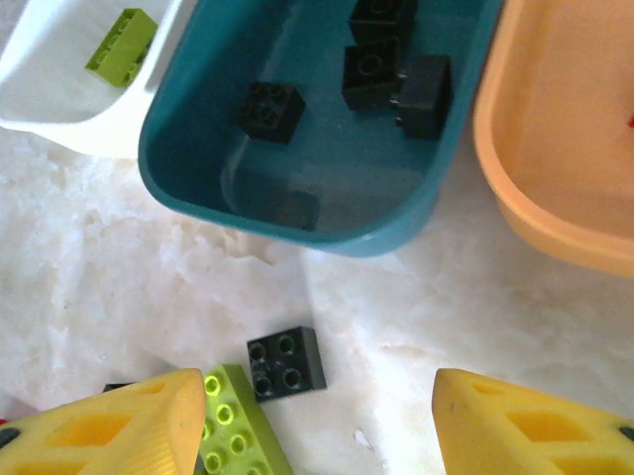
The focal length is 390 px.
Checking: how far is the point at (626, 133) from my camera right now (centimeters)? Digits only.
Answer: 18.3
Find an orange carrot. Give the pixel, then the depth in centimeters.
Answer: not in the image
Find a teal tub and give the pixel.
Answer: (328, 168)
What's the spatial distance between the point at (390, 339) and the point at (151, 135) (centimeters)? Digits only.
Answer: 16.7
